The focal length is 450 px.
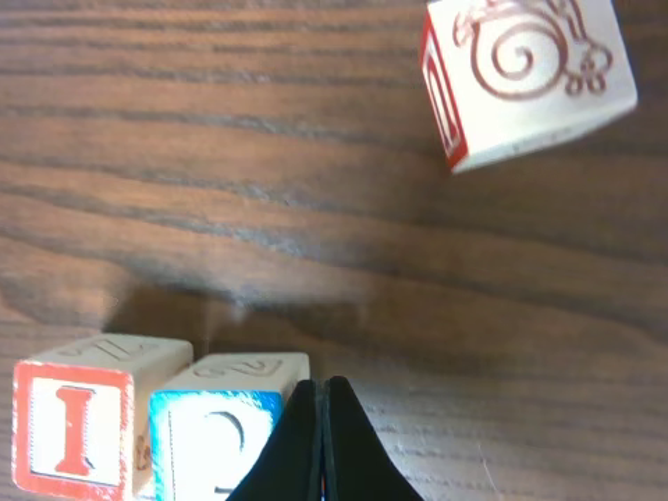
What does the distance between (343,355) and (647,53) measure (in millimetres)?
104

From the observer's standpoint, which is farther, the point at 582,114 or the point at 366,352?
the point at 366,352

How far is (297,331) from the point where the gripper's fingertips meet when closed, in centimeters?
3.0

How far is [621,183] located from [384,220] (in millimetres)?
57

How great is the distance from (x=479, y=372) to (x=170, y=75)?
0.12m

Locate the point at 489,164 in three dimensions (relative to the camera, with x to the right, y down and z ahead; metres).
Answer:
(0.038, -0.021, 0.114)

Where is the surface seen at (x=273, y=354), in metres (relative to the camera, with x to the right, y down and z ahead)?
(-0.016, 0.028, 0.122)

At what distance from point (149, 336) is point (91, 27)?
9.1 cm

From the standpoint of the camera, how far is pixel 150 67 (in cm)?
12.5

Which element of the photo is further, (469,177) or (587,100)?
(469,177)

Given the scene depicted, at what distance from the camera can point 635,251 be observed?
0.11 metres

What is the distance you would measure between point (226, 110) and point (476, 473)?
0.380ft

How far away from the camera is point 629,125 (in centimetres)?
10.9

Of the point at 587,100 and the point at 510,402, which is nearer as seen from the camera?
the point at 587,100

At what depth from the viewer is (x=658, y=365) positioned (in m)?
0.11

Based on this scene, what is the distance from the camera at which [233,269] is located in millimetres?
123

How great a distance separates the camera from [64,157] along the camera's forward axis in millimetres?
129

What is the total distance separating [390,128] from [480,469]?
90mm

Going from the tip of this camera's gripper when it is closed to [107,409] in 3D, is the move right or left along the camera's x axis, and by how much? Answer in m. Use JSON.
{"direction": "left", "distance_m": 0.045}

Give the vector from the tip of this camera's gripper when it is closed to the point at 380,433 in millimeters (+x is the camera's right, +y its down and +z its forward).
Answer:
(16, 14, 24)

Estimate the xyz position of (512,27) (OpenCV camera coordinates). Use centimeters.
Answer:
(3.3, -4.1, 8.3)

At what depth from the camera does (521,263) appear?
0.371ft

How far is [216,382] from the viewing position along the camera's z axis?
0.322 ft

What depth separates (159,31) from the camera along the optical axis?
12.5 centimetres

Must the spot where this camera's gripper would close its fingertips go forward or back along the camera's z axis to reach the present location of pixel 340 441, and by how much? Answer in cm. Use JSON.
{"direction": "back", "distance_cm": 2.7}
